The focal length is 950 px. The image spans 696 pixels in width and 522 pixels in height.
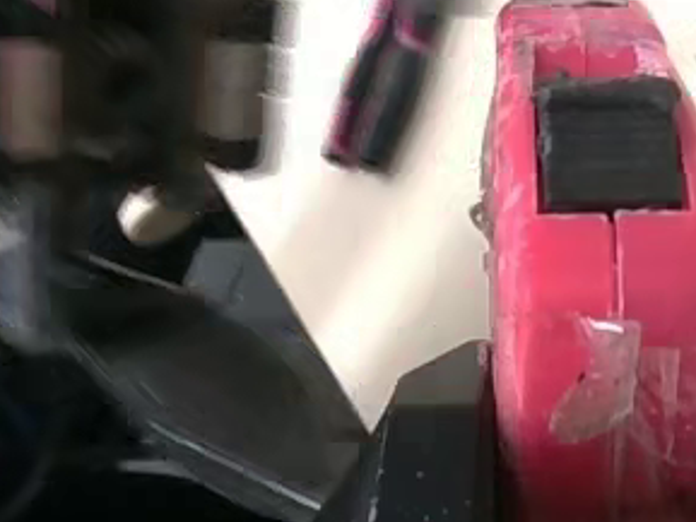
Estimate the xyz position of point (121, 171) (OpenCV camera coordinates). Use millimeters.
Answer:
(-39, -16, 178)

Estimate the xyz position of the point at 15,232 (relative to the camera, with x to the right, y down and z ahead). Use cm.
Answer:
(-5.7, -0.5, 17.7)

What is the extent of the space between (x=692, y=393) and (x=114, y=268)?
0.14 m

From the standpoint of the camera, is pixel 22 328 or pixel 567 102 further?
pixel 22 328

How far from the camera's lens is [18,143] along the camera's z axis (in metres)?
0.16

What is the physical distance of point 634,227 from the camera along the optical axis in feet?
0.23

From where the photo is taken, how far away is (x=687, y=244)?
2.75 inches

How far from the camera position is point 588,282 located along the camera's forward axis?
0.226 ft

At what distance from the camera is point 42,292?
181mm

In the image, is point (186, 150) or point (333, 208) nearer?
point (186, 150)

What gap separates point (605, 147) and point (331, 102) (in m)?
0.43

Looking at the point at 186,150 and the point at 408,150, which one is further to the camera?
the point at 408,150

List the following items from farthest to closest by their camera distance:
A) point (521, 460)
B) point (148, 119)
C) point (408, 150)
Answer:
1. point (408, 150)
2. point (148, 119)
3. point (521, 460)

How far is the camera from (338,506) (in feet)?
0.23

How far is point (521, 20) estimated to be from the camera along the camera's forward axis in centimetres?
9.5

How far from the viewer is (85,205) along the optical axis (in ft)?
0.58

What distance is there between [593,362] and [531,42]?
36 mm

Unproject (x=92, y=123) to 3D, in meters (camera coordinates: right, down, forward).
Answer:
(-0.042, -0.023, 0.170)

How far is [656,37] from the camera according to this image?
3.57 inches

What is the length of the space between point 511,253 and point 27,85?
0.11 m

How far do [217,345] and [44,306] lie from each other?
3.4 centimetres

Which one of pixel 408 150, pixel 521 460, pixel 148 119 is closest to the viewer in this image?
pixel 521 460
